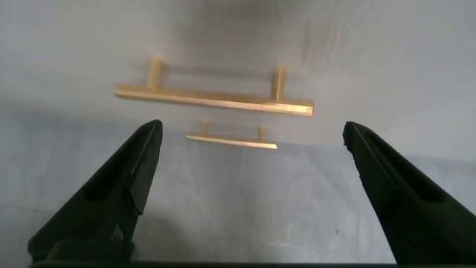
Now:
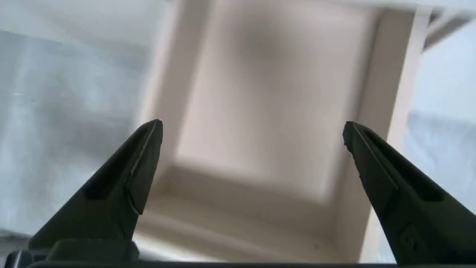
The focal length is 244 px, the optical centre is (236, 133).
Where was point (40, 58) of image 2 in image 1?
out of view
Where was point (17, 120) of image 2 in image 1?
out of view
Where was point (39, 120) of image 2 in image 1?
out of view
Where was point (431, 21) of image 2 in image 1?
out of view
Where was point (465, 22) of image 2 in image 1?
out of view
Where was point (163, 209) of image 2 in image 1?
out of view
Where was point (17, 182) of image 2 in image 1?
out of view
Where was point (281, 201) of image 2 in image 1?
out of view
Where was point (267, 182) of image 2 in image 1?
out of view
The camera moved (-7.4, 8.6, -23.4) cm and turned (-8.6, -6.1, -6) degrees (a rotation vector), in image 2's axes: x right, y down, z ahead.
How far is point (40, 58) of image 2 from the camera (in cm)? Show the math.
Same point in image 1: out of view, so can't triangulate
Depth ≈ 95.0 cm
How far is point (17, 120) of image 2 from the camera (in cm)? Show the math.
Same point in image 1: out of view, so can't triangulate
Depth ≈ 99.3 cm
